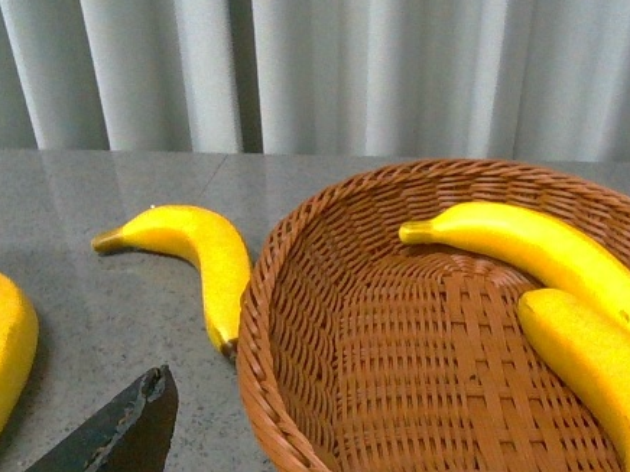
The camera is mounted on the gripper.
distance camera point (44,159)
It's about 0.642m away.
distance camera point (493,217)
It's about 0.393m away.
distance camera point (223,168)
It's about 0.613m away.
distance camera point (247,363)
It's about 0.242m away.
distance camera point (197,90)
It's about 0.643m away.
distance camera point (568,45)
It's about 0.593m away.
